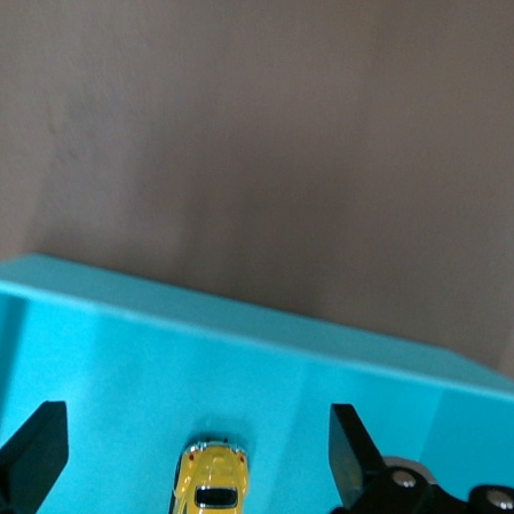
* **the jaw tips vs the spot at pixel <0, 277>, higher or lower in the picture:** lower
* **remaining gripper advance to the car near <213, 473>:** 0.085 m
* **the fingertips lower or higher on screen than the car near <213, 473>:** higher
